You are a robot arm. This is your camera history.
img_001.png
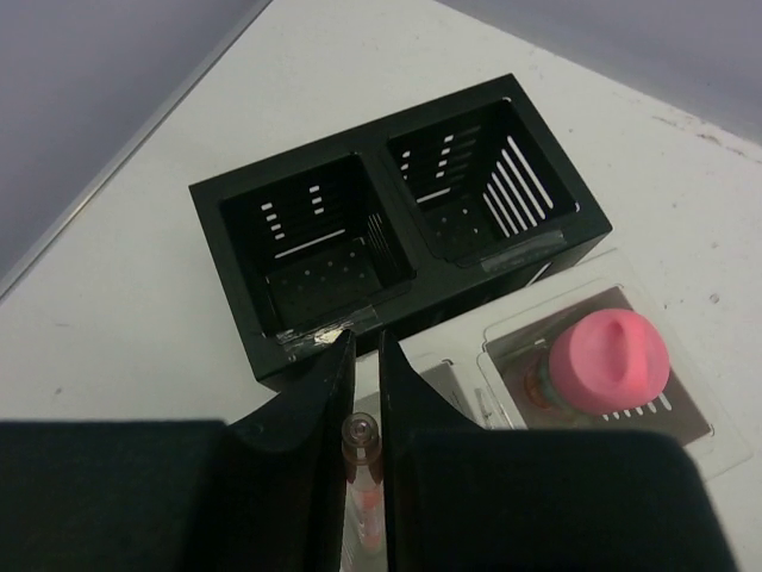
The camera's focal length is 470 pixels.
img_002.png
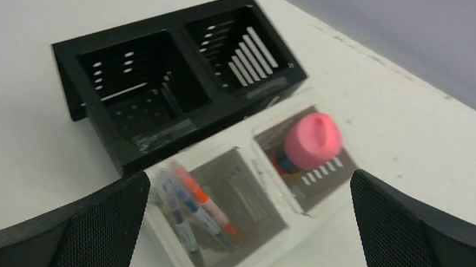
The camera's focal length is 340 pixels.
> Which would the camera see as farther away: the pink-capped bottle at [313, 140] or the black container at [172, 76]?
black container
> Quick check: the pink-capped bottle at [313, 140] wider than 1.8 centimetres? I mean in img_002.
Yes
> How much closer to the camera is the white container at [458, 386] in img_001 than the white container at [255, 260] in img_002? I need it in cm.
3.6
